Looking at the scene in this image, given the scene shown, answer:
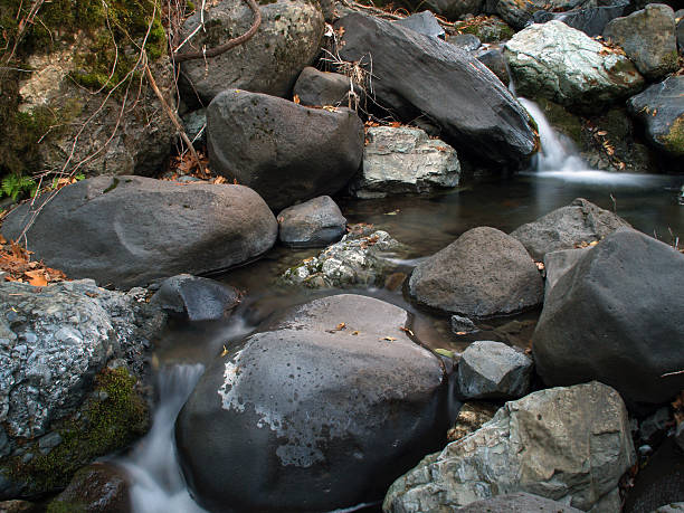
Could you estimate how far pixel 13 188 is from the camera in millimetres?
5191

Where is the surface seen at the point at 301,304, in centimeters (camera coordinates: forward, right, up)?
(403, -35, -41)

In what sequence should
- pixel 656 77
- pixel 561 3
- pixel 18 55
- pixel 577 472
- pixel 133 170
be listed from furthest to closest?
pixel 561 3 → pixel 656 77 → pixel 133 170 → pixel 18 55 → pixel 577 472

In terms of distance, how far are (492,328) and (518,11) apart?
39.7 ft

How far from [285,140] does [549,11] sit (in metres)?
10.6

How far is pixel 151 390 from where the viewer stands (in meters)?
3.30

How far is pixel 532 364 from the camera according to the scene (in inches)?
124

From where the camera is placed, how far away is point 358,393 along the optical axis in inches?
112

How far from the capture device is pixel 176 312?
13.4 feet

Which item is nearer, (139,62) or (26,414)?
(26,414)

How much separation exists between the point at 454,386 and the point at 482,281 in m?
1.18

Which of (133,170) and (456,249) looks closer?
(456,249)

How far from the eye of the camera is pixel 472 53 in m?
10.6

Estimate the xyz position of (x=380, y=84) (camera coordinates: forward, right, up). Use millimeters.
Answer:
(8352, 689, 3076)

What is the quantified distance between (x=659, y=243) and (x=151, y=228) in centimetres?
414

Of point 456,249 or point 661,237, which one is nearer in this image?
point 456,249

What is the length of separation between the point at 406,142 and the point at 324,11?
114 inches

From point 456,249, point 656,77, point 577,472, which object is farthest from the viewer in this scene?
point 656,77

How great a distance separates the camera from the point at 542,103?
9586mm

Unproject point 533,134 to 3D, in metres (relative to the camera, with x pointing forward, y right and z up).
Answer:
(8.68, 3.56, 2.26)

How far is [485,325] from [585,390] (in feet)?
4.17

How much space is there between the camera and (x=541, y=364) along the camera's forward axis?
3.01 meters

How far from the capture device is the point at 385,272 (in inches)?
193
